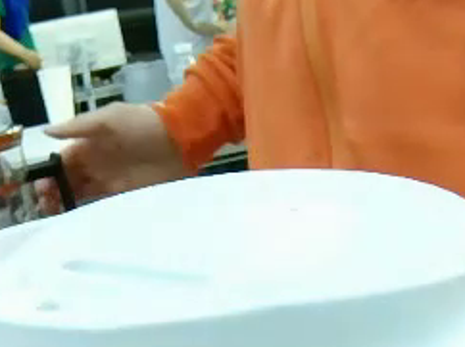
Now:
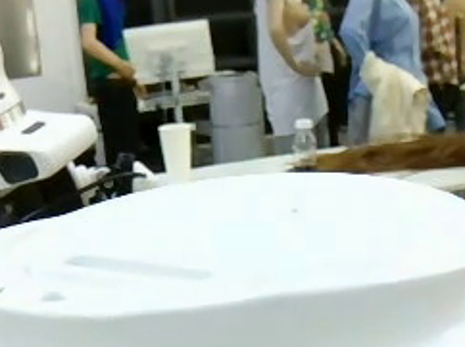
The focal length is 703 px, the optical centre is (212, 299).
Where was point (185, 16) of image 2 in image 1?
[94, 9]
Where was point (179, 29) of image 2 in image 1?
[88, 21]
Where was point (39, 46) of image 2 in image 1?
out of view
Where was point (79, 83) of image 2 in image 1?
out of view
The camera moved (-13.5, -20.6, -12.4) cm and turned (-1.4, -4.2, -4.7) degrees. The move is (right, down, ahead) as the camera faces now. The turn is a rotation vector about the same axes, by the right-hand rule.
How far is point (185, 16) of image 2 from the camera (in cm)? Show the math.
Match in image 1: (94, 9)
Lens distortion: too large to triangulate
Estimated depth ≈ 619.1 cm
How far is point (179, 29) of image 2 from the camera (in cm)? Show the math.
Match in image 1: (88, 21)
Lens distortion: too large to triangulate
Estimated depth ≈ 479.6 cm
